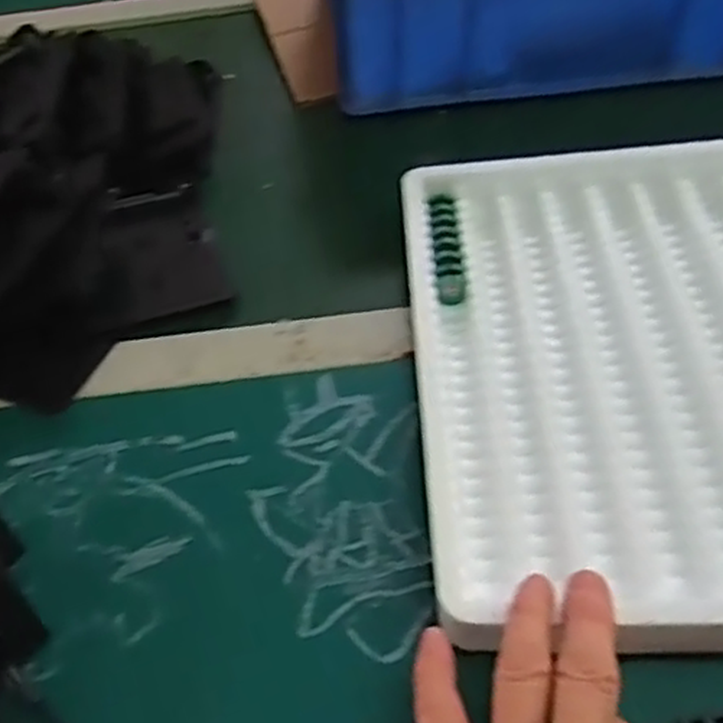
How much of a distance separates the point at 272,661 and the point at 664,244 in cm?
30.8

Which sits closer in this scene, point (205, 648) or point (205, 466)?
point (205, 648)

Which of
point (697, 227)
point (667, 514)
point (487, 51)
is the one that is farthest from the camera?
point (487, 51)

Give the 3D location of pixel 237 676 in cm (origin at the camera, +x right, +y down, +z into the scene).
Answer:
(-5.3, 13.1, 35.4)

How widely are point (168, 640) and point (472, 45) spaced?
1.464 ft

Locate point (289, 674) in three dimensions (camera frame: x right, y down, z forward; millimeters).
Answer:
(-31, 130, 356)

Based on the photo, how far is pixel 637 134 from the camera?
68.5 centimetres

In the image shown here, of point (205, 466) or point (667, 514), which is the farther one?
point (205, 466)

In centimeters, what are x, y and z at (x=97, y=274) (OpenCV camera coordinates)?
(-15.6, -5.1, 47.7)

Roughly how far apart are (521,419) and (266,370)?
0.140m

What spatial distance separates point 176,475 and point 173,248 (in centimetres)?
17.9

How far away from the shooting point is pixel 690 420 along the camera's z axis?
1.336 ft

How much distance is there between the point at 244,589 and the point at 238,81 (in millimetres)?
460

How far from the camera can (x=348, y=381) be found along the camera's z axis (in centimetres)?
45.5

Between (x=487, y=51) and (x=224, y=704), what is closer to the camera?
(x=224, y=704)

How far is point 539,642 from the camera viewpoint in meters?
0.310

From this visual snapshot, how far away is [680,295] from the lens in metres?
0.451

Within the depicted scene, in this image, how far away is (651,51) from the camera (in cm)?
60.8

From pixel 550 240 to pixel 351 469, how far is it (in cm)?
18.1

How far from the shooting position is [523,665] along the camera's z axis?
300 mm

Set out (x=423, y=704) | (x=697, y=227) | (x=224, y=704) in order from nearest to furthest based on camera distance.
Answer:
(x=423, y=704) → (x=224, y=704) → (x=697, y=227)

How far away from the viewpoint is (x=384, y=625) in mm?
370

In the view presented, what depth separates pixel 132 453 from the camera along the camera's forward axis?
428 mm
